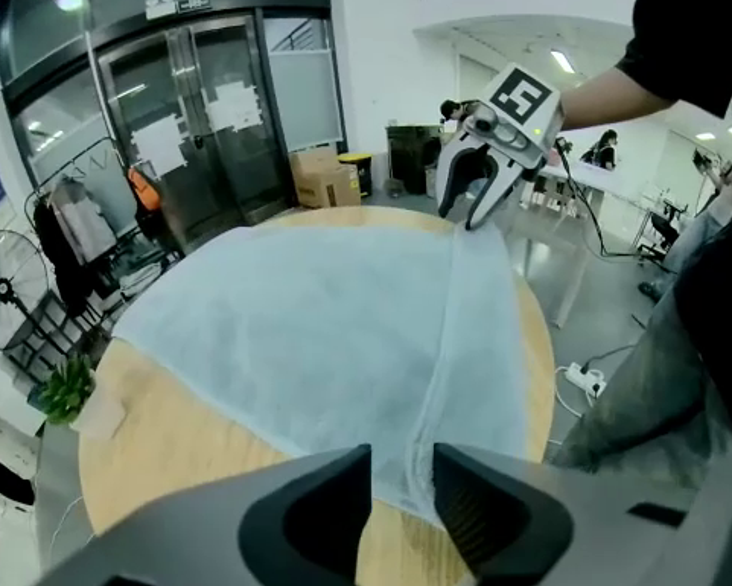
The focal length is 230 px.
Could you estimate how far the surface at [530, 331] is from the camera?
It's roughly 6.4 in from the lens.
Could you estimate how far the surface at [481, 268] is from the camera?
It's roughly 8.7 in from the lens.
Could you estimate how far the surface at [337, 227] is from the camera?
It's roughly 15.1 in from the lens.
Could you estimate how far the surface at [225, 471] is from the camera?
It's roughly 4.5 in from the lens.
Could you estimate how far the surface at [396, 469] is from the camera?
It's roughly 4.4 in from the lens.
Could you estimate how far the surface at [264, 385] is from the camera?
It's roughly 6.3 in from the lens.
